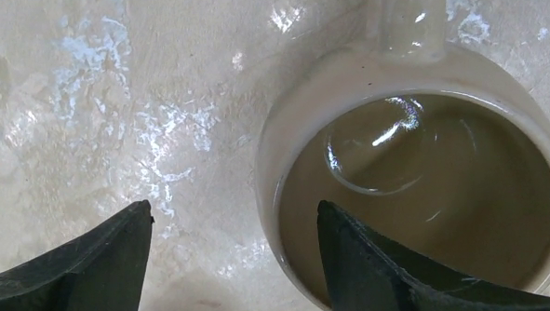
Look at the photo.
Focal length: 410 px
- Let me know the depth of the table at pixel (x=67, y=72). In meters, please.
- 0.208 m
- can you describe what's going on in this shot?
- a glossy beige mug sits on a shiny, mottled surface, seen from above with its handle pointing toward the top. two dark gripper fingers reach in from the bottom, and one of them overlaps the mug's opening.
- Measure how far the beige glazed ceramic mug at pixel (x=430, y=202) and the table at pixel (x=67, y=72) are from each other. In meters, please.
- 0.192 m
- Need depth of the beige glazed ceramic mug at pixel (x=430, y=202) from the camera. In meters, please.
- 0.180 m
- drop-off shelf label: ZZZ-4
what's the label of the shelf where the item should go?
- ZZZ-4
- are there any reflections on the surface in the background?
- yes, there are shiny bright patches on it.
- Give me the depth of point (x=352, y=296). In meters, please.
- 0.109 m
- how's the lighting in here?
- soft, with bright glare spots
